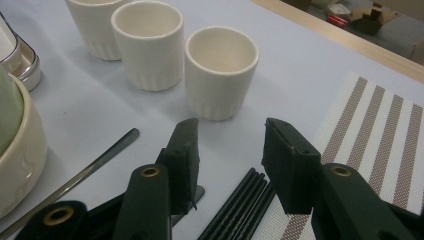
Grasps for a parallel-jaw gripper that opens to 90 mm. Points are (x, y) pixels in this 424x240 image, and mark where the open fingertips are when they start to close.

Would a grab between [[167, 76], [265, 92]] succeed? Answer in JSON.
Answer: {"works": true}

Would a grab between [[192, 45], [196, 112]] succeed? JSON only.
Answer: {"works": false, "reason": "blocked"}

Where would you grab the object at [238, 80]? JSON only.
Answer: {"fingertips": [[175, 78], [256, 73]]}

